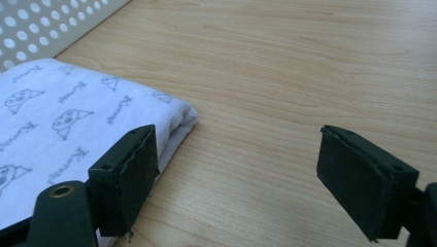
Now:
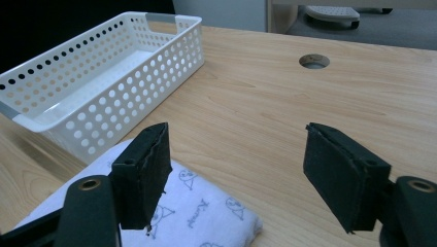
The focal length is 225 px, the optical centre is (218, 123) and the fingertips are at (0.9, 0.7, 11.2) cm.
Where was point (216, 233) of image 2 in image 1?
[138, 121]
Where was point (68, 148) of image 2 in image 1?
out of view
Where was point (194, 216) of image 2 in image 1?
[115, 112]
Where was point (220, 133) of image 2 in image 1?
[157, 47]
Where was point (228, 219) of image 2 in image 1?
[152, 104]
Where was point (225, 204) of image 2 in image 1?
[151, 95]
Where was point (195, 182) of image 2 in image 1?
[119, 83]
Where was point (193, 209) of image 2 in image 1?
[114, 106]
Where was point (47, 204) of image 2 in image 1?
out of view
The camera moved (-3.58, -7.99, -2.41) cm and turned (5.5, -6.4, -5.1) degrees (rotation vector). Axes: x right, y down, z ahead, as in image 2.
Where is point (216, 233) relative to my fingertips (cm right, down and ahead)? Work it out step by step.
Same point in image 1: (138, 121)
Lens distortion: small
Corrected for the turn = (138, 121) rotated by (-5.5, 6.4, 5.1) degrees = (165, 137)
Parallax in y = 137 - 233 = -96 px
Pixels from centre = 137 - 123 = 14 px
Depth = (focal length * move down - pixels from centre * move ahead) / parallax = (225 * (-7.99) - 14 * (-2.41)) / (-96) = (-1797.75 - (-33.74)) / (-96) = -1764.01 / (-96) = 18.4 cm
Right of the camera = (x - centre x) * depth / focal length = (216 - 218) * 18.4 / 225 = -0.2 cm
Down from the camera = (y - centre y) * depth / focal length = (233 - 123) * 18.4 / 225 = 9.0 cm
Offset = (right, down, depth) - fingertips = (-0.2, 9.0, 18.4) - (0.9, 0.7, 11.2) = (-1.1, 8.3, 7.2) cm
Between the fingers? no
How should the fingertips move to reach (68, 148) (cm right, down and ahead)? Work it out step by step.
Same point in image 1: out of view, so can't triangulate
Depth by eye: about 26.6 cm
Right of the camera: about -17.9 cm
Down from the camera: about 3.1 cm
Offset = (right, down, depth) - fingertips = (-17.9, 3.1, 26.6) - (0.9, 0.7, 11.2) = (-18.8, 2.4, 15.4) cm
Between the fingers? no
